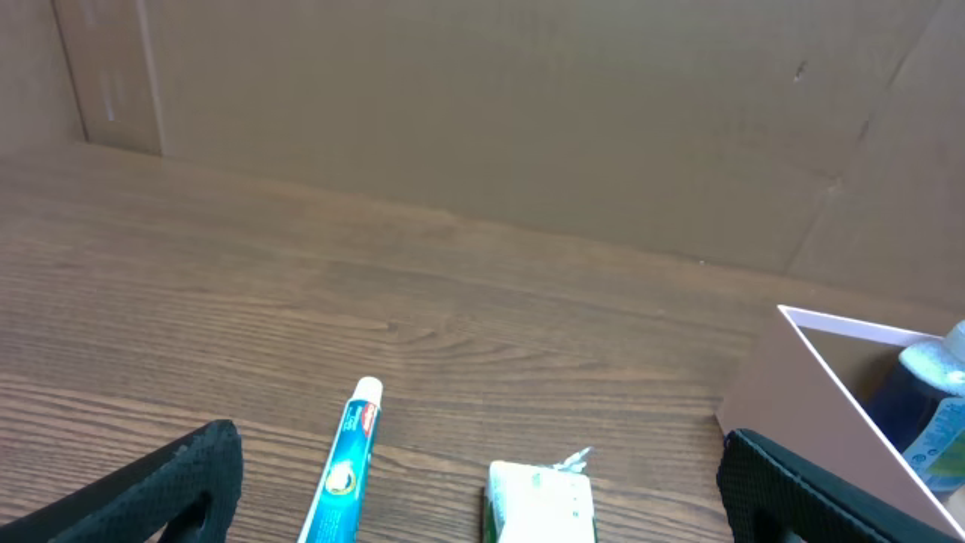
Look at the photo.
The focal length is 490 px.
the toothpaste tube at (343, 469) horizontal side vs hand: Left.
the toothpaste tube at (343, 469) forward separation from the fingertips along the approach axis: 11.5 centimetres.
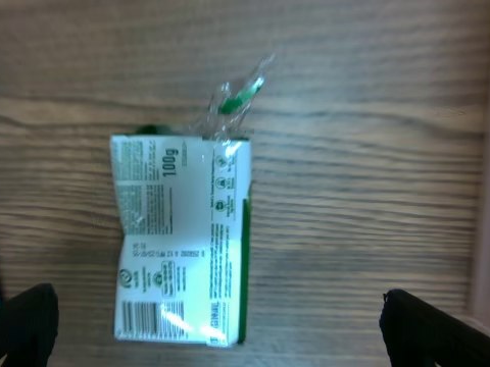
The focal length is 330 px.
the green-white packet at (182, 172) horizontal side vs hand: Left.
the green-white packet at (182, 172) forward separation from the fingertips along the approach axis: 4.7 centimetres.
